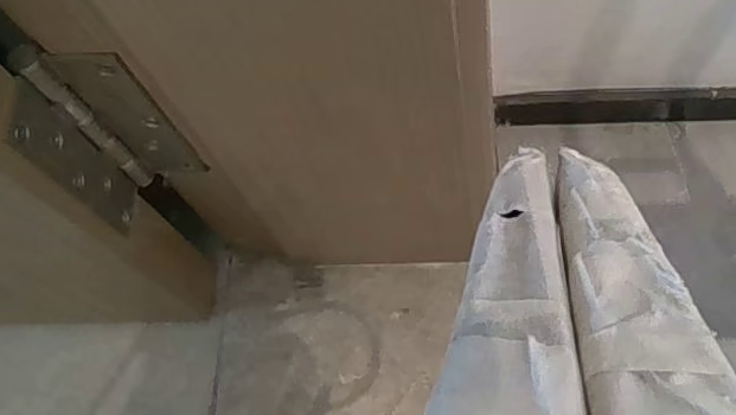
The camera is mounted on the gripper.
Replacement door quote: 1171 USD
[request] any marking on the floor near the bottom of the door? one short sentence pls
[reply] There's a faint dark curved scuff on the grey floor.
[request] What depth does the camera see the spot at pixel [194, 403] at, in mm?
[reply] 710 mm
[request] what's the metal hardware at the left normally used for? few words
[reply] letting a door swing open and shut
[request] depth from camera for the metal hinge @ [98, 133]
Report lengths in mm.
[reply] 538 mm
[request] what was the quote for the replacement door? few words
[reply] 1171 USD
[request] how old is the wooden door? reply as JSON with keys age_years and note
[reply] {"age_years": null, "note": "can't tell the door's age from the photo"}
